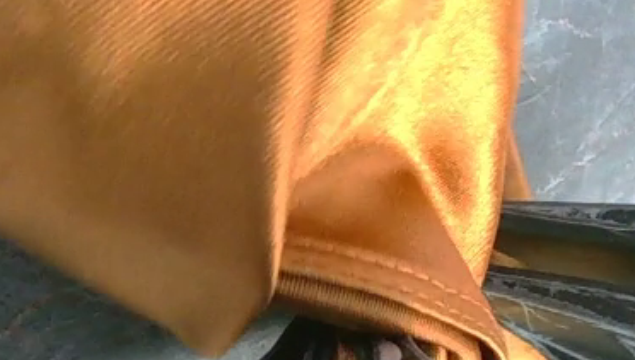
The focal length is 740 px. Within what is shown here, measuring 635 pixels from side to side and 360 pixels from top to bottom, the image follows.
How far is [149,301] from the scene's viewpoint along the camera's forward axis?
0.10m

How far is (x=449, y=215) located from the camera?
131 mm

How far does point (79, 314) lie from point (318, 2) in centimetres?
5.8

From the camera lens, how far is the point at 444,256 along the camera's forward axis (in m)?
0.12

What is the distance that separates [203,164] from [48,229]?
20 mm

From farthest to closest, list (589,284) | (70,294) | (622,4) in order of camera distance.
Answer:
1. (622,4)
2. (589,284)
3. (70,294)

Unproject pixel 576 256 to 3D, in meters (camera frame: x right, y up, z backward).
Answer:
(0.056, -0.017, -0.156)

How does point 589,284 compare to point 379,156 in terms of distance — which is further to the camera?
point 589,284

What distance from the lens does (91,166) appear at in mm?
89

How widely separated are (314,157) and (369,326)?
0.090 ft

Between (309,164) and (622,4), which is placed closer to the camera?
(309,164)

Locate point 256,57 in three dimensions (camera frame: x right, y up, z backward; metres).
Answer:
(-0.007, 0.015, -0.090)

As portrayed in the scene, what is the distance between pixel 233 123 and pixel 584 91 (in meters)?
0.13

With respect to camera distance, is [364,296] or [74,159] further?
[364,296]

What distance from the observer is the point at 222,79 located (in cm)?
9.0

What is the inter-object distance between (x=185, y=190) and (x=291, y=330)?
3.5 cm

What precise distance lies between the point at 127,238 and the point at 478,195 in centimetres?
6.6

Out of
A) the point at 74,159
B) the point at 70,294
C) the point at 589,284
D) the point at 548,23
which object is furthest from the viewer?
the point at 548,23

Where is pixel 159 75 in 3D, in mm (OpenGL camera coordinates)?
(-18, 12, -88)

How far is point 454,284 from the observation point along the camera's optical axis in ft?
0.39

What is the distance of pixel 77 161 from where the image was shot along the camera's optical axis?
0.09 metres

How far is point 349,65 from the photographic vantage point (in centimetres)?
10.5

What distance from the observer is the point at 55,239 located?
3.63 inches
